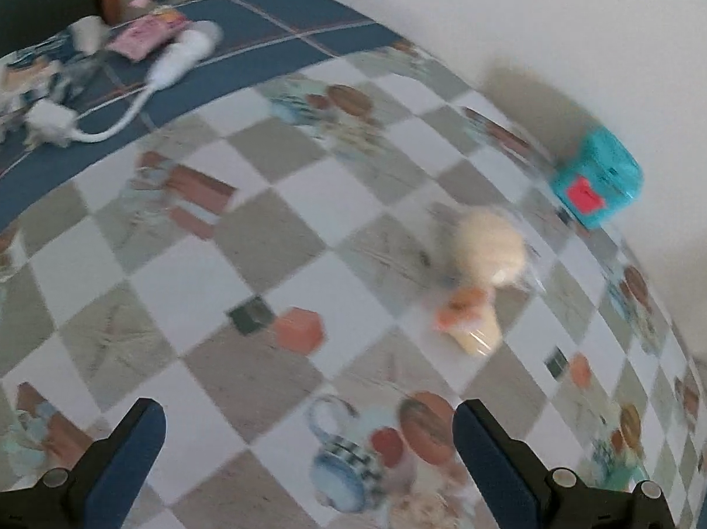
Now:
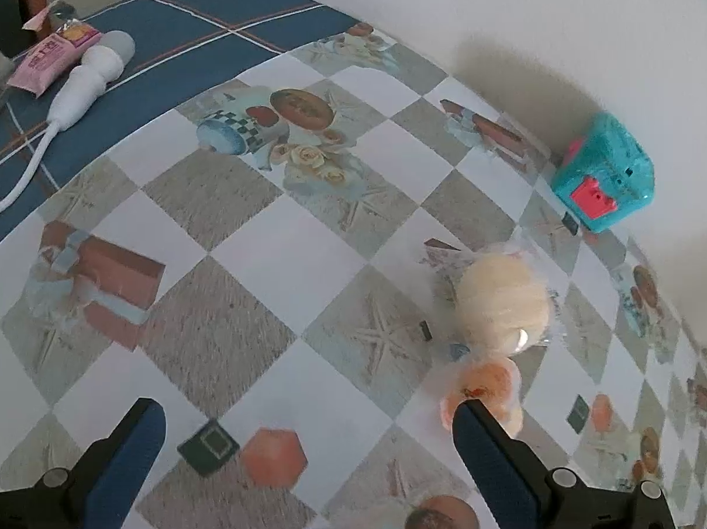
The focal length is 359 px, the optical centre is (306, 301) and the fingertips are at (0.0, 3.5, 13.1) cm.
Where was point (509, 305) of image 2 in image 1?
[491, 243]
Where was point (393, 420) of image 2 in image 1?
[395, 320]
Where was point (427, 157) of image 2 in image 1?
[443, 147]
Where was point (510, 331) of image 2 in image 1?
[490, 263]
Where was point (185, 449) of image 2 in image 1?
[233, 313]
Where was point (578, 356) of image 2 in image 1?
[557, 314]
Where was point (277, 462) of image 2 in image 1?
[302, 333]
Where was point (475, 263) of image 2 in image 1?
[467, 214]
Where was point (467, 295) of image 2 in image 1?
[460, 236]
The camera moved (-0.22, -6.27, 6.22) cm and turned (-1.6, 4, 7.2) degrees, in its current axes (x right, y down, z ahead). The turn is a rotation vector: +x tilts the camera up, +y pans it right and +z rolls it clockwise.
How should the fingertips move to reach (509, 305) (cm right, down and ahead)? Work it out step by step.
Match in image 1: (491, 243)
Lens distortion: too large to triangulate
Estimated depth ≈ 16.6 cm
Right of the camera ≈ 10.6 cm
Down from the camera ≈ 0.2 cm
From the fingertips = (right, down, depth) - fingertips = (10.6, 0.2, 16.6) - (0.0, 3.5, 13.1) = (10.6, -3.3, 3.5) cm
Is that point where the fingertips would close? no
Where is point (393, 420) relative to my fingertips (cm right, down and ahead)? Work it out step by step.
Match in image 1: (395, 320)
Lens distortion: small
Without the rotation = (395, 320) rotated by (1.6, -4, -7.2) degrees = (370, 300)
Disparity in y = 300 - 420 = -120 px
Pixels from centre = 300 - 301 = -1 px
Depth = (focal length · move down - pixels from centre · move ahead) / disparity = (359 · (-6.27) - (-1) · 6.22) / (-120) = (-2250.93 - (-6.22)) / (-120) = -2244.71 / (-120) = 18.7 cm
Right of the camera ≈ 4.8 cm
Down from the camera ≈ 6.6 cm
From the fingertips = (right, down, depth) - fingertips = (4.8, 6.6, 18.7) - (0.0, 3.5, 13.1) = (4.8, 3.1, 5.6) cm
Is that point where the fingertips would close? no
